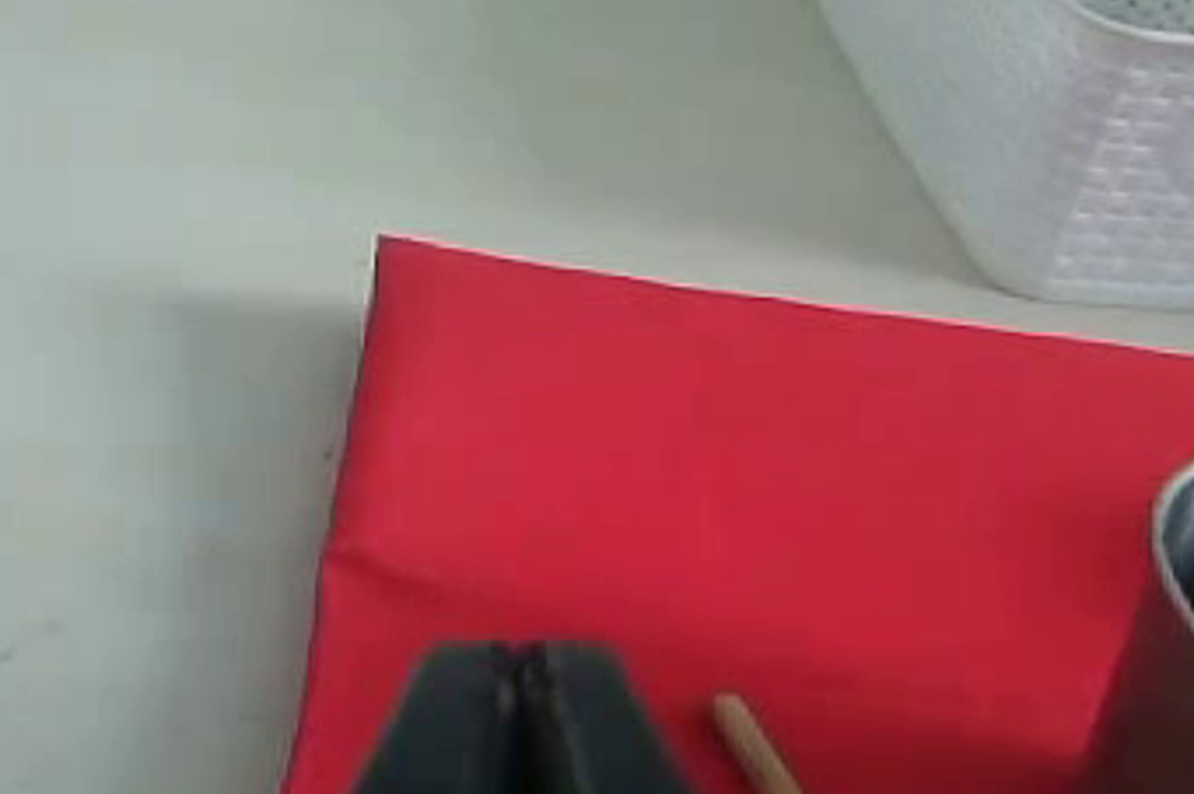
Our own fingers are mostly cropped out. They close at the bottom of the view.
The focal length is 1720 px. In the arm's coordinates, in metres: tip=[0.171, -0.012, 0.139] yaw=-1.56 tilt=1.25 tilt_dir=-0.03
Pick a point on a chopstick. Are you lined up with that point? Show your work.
Chopstick: pixel (779, 792)
Spot straight below the gripper: below the picture
Error right in the picture ≈ 0.073 m
Error up in the picture ≈ 0.123 m
Picture right, in the arm's axes = (cos(yaw), sin(yaw)) = (cos(-1.56), sin(-1.56)) = (0.011, -1.000)
Picture up, in the arm's axes = (-sin(yaw), cos(yaw)) = (1.000, 0.011)
Move = error right × picture right + error up × picture up = 0.073 × (0.011, -1.000) + 0.123 × (1.000, 0.011) = (0.124, -0.072) m
New position = tip + move = (0.171, -0.012) + (0.124, -0.072) = (0.295, -0.084) m
Distance to move = √(0.124² + (-0.072)²) = 0.143 m
Lined up (within 0.02 m)? 0.143 ≥ 0.02, so no
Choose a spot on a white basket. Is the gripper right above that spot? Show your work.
White basket: pixel (1160, 57)
Spot straight below the gripper: below the picture
Error right in the picture ≈ 0.176 m
Error up in the picture ≈ 0.308 m
Picture right, in the arm's axes = (cos(yaw), sin(yaw)) = (cos(-1.56), sin(-1.56)) = (0.011, -1.000)
Picture up, in the arm's axes = (-sin(yaw), cos(yaw)) = (1.000, 0.011)
Move = error right × picture right + error up × picture up = 0.176 × (0.011, -1.000) + 0.308 × (1.000, 0.011) = (0.310, -0.173) m
New position = tip + move = (0.171, -0.012) + (0.310, -0.173) = (0.481, -0.185) m
Distance to move = √(0.310² + (-0.173)²) = 0.355 m
Lined up (within 0.02 m)? 0.355 ≥ 0.02, so no
